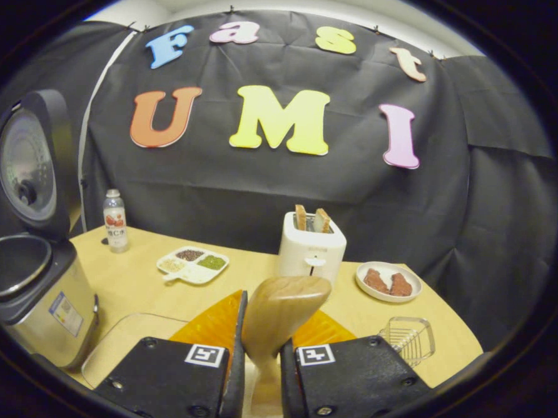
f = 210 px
[request] Camera distance of pixel <172, 85> (m)?
[reply] Around 0.574 metres.
[request] How far into the scene is pixel <136, 256>, counting from the camera (m)?
[reply] 0.437 metres or so.
[request] Distance from pixel <244, 61> to pixel <136, 256> (m)?
[reply] Best guess: 0.899 metres.
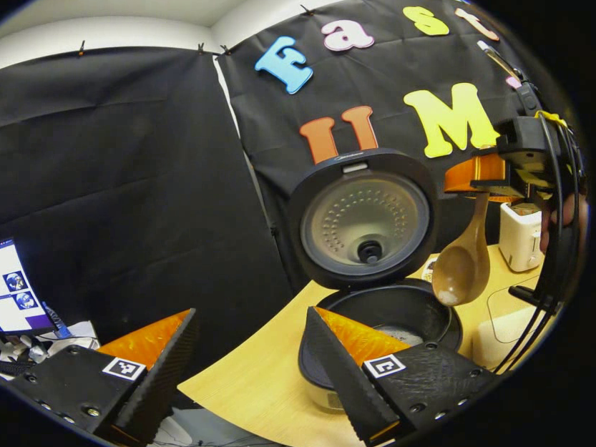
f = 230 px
[request] Camera distance of pixel <192, 166> (m)?
[reply] Around 0.843 metres.
[request] How far into the scene is pixel <334, 352>, counting from the camera (m)?
[reply] 0.096 metres or so.
[request] Distance from pixel <212, 100> to pixel <424, 179> (m)?
[reply] Best guess: 1.040 metres.
